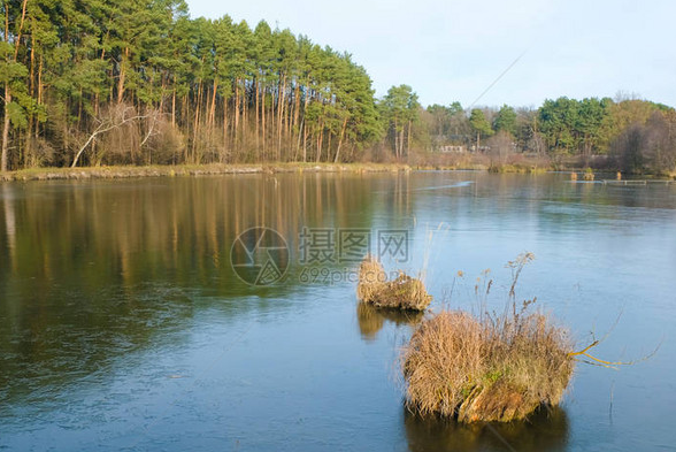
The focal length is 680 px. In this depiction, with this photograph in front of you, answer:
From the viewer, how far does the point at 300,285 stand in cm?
1184

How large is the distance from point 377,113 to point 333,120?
8.18 metres

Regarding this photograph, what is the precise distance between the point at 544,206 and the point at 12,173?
2878 cm

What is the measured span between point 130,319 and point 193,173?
137 feet

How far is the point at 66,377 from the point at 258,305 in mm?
3786

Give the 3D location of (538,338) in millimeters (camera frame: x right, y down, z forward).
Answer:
(1908, 1075, 6453)

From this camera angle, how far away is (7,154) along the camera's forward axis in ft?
131

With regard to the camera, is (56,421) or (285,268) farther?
(285,268)

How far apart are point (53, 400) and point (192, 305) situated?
12.7 ft

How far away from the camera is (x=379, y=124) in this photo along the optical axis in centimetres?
7910

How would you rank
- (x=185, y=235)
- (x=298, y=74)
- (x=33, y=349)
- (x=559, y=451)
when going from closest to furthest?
(x=559, y=451) < (x=33, y=349) < (x=185, y=235) < (x=298, y=74)

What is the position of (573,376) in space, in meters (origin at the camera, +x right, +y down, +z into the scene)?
(2.31, 1.49, 6.67)

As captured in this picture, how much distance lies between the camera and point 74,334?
8.30 m

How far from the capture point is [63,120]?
142ft

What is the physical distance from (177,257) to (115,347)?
6.30 metres

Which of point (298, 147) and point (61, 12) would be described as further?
point (298, 147)

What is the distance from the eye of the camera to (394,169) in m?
72.9

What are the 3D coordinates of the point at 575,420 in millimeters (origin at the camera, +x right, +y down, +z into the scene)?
(2161, 1771, 6149)

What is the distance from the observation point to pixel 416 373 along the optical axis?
20.6 ft

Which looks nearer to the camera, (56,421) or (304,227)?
(56,421)

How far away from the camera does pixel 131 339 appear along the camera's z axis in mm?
8170

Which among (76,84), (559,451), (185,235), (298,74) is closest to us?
(559,451)

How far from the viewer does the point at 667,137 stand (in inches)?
2445
